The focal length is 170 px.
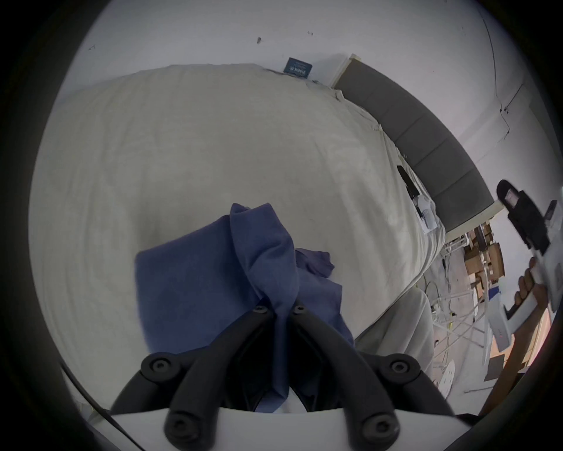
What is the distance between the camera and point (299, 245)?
244 mm

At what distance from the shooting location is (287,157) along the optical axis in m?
0.32

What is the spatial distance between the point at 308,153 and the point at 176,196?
28.5 centimetres

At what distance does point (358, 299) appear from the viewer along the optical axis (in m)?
0.25

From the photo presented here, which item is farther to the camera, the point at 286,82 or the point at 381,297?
the point at 286,82

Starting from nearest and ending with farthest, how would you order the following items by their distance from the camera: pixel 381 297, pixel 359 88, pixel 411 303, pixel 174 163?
pixel 174 163 → pixel 381 297 → pixel 411 303 → pixel 359 88

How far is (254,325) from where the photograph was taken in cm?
7.4

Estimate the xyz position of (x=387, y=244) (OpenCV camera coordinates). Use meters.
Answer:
(0.242, 0.042, 0.331)

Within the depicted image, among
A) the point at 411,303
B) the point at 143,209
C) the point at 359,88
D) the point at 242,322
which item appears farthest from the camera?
the point at 359,88

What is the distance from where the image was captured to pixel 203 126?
0.27 m

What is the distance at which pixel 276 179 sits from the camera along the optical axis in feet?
0.92

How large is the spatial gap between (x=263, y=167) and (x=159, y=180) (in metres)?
0.17

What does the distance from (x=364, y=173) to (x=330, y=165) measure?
12.8 centimetres

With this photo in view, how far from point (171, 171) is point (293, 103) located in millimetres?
456

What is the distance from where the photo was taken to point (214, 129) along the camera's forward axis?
11.05 inches

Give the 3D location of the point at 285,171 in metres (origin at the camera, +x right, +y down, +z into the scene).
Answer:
(0.006, -0.102, 0.298)

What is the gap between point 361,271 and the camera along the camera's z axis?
0.888 feet

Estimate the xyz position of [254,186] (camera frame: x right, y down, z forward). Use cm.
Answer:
(-4.5, -6.4, 25.9)

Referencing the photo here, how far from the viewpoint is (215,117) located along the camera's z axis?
299mm

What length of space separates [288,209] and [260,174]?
0.253 ft

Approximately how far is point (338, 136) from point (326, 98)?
14.77 inches

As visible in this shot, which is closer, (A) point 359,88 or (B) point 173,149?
(B) point 173,149

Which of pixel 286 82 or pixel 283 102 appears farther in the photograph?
pixel 286 82
